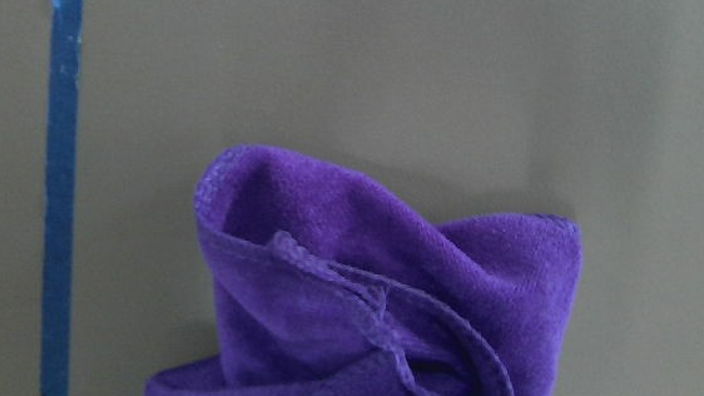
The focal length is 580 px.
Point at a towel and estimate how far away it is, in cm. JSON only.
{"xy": [367, 318], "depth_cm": 16.9}
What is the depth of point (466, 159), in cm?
20.2
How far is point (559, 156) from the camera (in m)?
0.203
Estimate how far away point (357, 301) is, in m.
0.169
